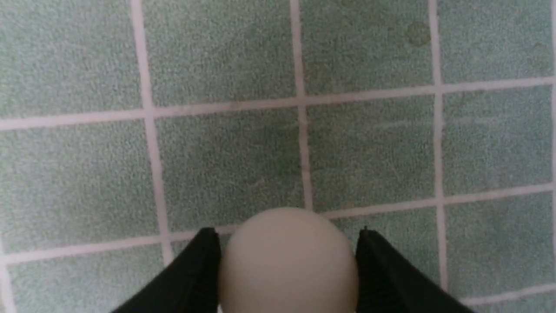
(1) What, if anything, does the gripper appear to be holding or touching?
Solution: A pale pinkish-orange, rounded object
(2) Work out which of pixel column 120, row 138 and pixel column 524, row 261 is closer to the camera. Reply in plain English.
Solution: Comparing how far pixel column 120, row 138 and pixel column 524, row 261 are from the camera, the nearer is pixel column 120, row 138.
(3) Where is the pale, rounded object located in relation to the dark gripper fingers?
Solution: The pale, rounded object is between the two dark gripper fingers.
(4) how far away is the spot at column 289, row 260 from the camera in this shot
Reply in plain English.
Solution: The estimated depth of the spot at column 289, row 260 from the camera is 9.5 cm.
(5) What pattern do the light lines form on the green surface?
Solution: A grid of rectangles
